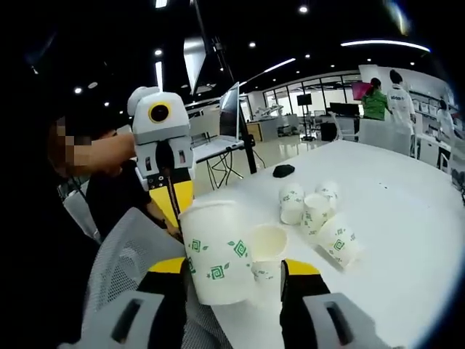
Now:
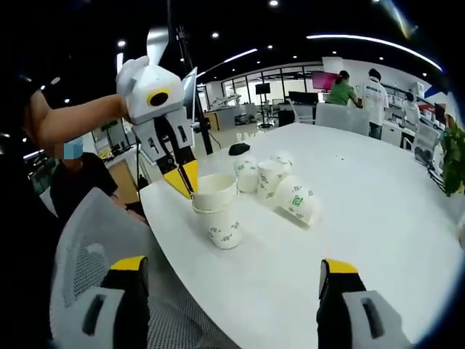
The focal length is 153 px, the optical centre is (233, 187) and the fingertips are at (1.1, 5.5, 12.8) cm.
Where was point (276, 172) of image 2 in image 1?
[321, 211]
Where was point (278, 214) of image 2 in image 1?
[318, 254]
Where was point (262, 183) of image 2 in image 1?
[306, 220]
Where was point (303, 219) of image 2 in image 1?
[341, 264]
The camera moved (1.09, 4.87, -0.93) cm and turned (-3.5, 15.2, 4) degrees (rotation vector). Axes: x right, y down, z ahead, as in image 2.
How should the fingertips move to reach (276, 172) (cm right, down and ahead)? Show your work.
Same point in image 1: (321, 211)
Lens distortion: too large to triangulate
Depth by eye ≈ 29.7 cm
Right of the camera ≈ 8.7 cm
Down from the camera ≈ -2.9 cm
From the fingertips = (right, down, depth) - fingertips = (8.7, -2.9, 29.7) - (1.1, 5.5, 12.8) = (7.6, -8.4, 16.9) cm
If I closed now, would that point be between the fingertips? no
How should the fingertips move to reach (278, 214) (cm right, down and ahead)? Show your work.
Same point in image 1: (318, 254)
Lens distortion: too large to triangulate
Depth by eye ≈ 30.2 cm
Right of the camera ≈ 9.4 cm
Down from the camera ≈ 5.7 cm
From the fingertips = (right, down, depth) - fingertips = (9.4, 5.7, 30.2) - (1.1, 5.5, 12.8) = (8.3, 0.2, 17.4) cm
If I closed now, would that point be between the fingertips? no
